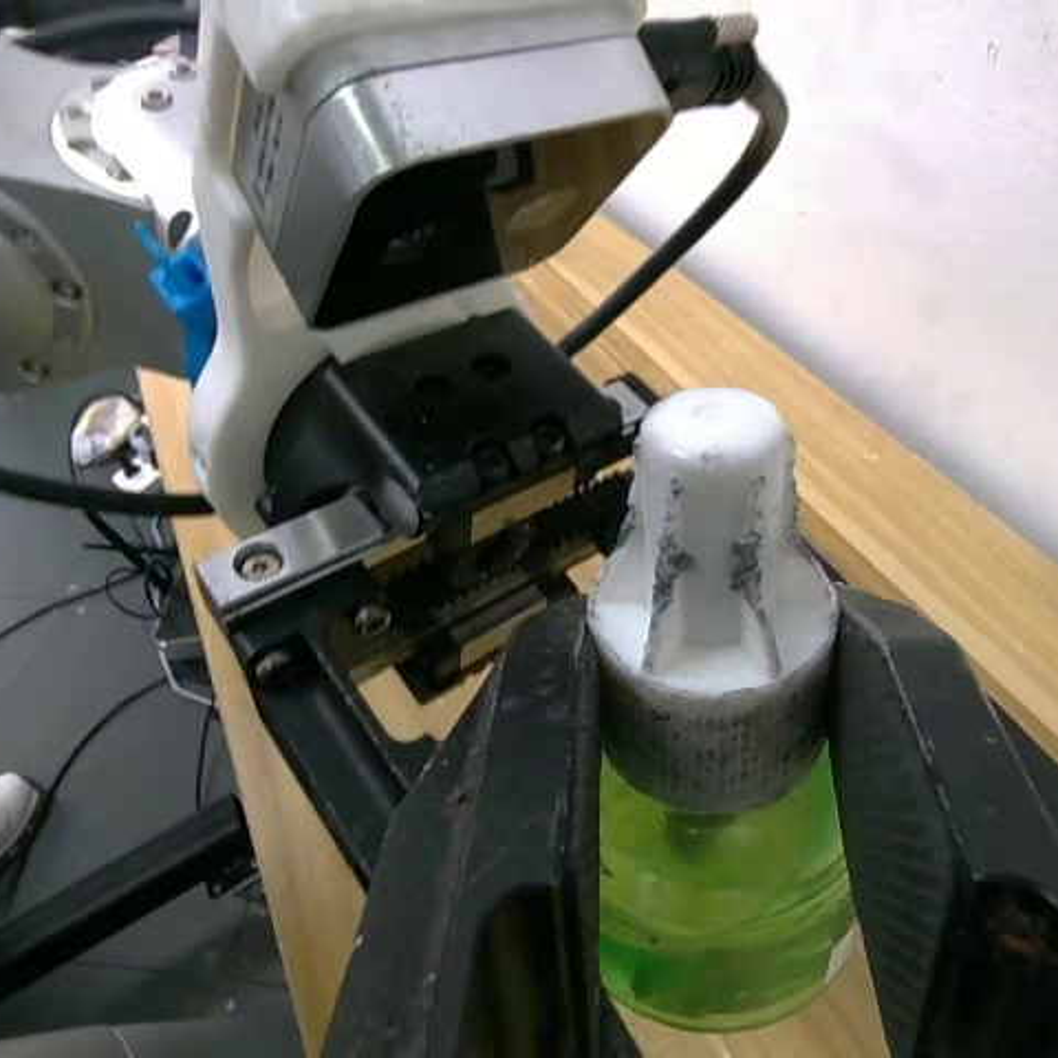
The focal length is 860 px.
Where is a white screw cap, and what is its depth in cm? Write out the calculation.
Pixel: (715, 611)
Edge pixels: (713, 391), (713, 812)
Apparent span = 812 - 391 = 421 px
Real span ≈ 4.3 cm
Depth = focal length · real span / apparent span = 860 · 4.3 / 421 = 8.8 cm
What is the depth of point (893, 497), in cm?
33.6
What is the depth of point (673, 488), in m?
0.077
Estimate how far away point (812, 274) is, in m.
0.416
